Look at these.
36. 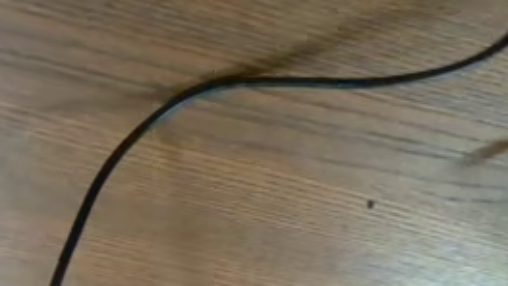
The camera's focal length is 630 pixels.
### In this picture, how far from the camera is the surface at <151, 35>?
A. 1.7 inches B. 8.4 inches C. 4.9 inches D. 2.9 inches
B. 8.4 inches

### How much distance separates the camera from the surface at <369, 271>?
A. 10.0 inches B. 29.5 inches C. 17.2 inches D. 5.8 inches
A. 10.0 inches

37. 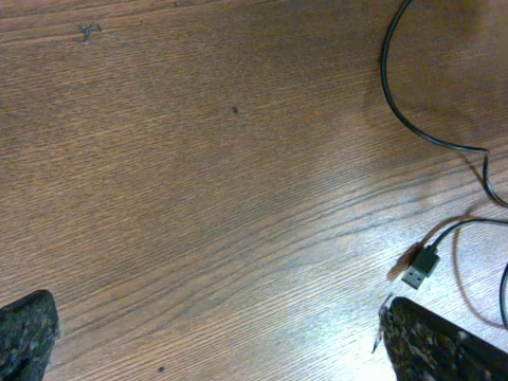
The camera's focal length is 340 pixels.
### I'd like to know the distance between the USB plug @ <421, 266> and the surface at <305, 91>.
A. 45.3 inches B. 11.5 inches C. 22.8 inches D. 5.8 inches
D. 5.8 inches

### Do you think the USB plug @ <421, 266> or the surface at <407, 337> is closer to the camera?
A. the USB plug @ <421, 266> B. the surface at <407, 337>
B. the surface at <407, 337>

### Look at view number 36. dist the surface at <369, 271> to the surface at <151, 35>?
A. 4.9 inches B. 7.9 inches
A. 4.9 inches

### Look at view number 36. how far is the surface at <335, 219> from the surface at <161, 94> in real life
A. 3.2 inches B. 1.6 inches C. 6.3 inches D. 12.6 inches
A. 3.2 inches

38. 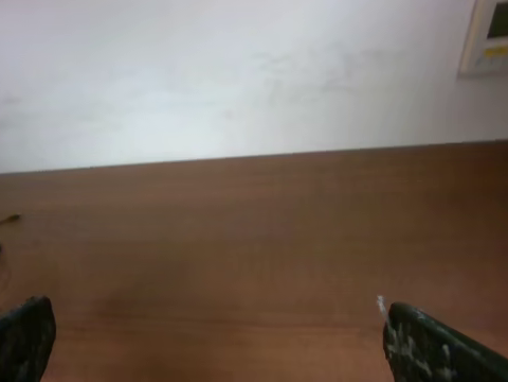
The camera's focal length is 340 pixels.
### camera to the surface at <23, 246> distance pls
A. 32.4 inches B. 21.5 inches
B. 21.5 inches

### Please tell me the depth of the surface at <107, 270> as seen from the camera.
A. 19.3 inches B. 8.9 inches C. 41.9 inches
A. 19.3 inches

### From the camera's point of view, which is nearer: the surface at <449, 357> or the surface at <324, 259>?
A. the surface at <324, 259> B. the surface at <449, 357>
B. the surface at <449, 357>

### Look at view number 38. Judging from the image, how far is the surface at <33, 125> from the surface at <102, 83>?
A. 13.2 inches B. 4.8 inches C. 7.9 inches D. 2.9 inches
C. 7.9 inches

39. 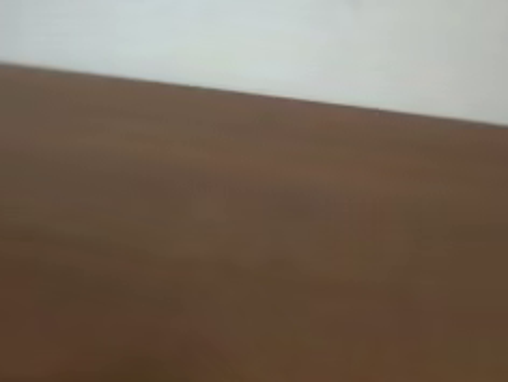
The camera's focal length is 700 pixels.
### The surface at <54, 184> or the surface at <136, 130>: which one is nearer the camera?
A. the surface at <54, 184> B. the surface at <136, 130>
A. the surface at <54, 184>

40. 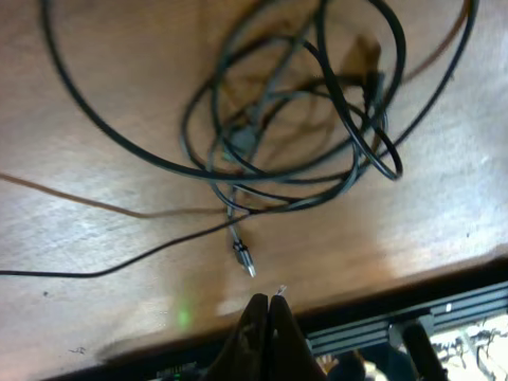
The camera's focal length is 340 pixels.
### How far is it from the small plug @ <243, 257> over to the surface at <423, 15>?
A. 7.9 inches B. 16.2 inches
A. 7.9 inches

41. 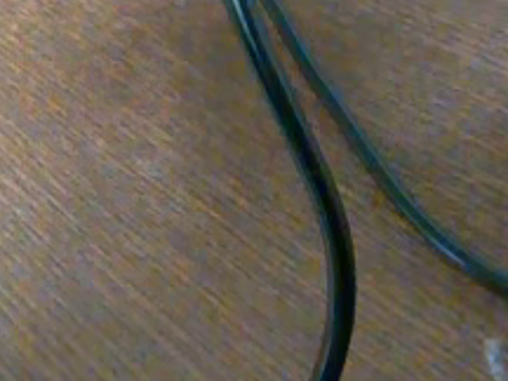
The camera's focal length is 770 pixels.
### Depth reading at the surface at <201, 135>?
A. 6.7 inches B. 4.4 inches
A. 6.7 inches

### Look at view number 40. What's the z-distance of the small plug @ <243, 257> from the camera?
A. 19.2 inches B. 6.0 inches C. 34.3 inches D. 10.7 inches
D. 10.7 inches

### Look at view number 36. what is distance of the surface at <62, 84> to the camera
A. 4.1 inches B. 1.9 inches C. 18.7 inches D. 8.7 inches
D. 8.7 inches

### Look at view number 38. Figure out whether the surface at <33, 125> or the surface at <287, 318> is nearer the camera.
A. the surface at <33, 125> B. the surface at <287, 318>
B. the surface at <287, 318>

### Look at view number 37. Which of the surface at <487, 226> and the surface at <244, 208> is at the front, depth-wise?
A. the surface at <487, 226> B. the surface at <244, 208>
B. the surface at <244, 208>

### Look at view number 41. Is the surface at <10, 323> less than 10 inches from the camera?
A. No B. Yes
B. Yes

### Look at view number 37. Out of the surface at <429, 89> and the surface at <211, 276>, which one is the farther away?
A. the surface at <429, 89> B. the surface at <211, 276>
A. the surface at <429, 89>

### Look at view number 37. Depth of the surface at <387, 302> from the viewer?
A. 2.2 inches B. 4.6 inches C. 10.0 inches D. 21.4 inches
C. 10.0 inches

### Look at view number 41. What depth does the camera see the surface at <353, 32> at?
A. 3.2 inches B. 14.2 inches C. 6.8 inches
C. 6.8 inches

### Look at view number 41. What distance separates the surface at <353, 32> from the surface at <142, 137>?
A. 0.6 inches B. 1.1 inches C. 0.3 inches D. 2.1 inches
D. 2.1 inches

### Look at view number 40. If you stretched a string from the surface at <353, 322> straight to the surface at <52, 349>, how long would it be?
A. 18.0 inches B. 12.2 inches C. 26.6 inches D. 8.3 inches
B. 12.2 inches

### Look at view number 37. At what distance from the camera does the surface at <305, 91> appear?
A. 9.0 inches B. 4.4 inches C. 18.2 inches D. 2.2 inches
A. 9.0 inches

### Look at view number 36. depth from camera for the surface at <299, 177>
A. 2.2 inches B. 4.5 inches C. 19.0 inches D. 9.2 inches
D. 9.2 inches

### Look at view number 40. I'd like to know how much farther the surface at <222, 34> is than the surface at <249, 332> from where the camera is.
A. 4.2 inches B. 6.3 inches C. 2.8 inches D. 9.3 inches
A. 4.2 inches

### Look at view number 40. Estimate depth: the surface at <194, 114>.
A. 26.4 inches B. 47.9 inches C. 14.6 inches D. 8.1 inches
D. 8.1 inches

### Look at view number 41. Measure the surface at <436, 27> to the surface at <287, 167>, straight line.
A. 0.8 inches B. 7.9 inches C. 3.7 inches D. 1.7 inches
D. 1.7 inches

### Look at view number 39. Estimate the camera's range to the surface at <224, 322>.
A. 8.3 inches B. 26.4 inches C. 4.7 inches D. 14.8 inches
D. 14.8 inches

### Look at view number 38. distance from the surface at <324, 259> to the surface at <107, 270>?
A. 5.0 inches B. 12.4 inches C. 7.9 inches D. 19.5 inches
B. 12.4 inches

